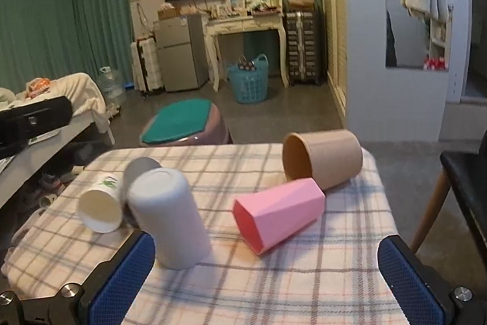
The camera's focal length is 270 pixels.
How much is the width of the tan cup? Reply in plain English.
The estimated width of the tan cup is 76 mm.
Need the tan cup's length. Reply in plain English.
A ruler laid along the tan cup would read about 115 mm.
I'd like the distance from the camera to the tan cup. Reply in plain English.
From the viewpoint of this photo, the tan cup is 330 mm away.
